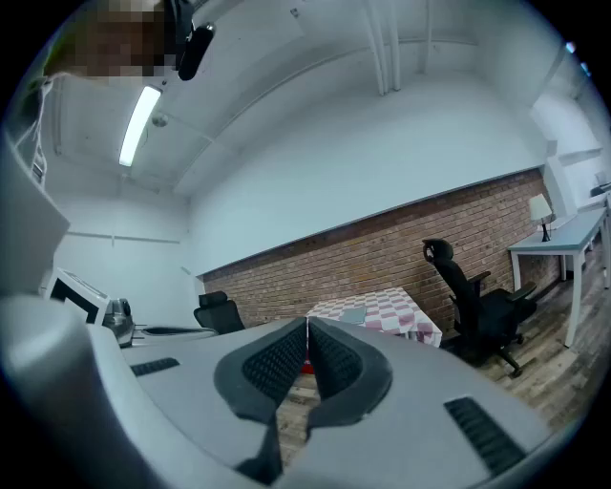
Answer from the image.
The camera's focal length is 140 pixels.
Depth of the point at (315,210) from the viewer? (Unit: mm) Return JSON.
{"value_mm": 1384}
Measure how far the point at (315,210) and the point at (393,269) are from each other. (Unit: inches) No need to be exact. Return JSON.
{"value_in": 36}
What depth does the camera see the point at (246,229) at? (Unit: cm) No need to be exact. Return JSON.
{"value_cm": 177}
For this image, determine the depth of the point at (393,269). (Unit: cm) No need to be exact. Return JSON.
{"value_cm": 118}
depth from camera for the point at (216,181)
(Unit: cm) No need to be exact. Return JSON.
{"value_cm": 219}
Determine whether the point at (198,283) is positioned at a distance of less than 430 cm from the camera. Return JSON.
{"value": true}
